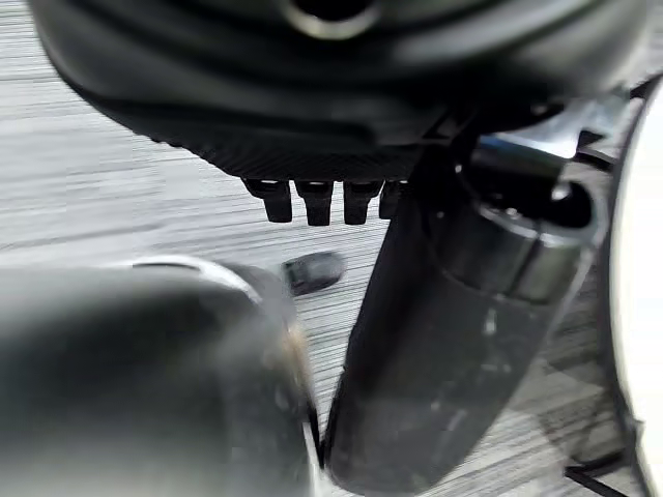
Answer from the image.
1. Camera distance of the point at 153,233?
56.8 centimeters.
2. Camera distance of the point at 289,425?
12.3 centimeters.
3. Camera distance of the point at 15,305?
14.6 centimeters.
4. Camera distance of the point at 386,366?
6.3 centimeters.
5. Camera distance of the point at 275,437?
11.9 centimeters.
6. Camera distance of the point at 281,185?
13.4 centimeters.
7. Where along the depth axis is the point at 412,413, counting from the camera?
6.6 centimeters.
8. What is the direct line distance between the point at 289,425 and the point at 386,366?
7.9 centimeters.
